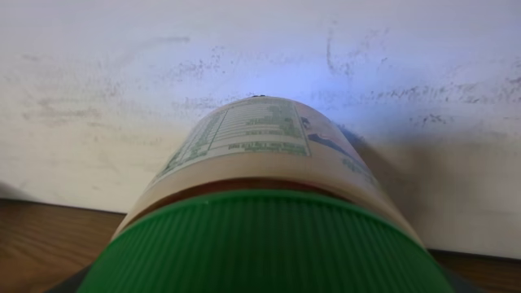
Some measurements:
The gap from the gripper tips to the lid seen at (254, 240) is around 1.8 in.
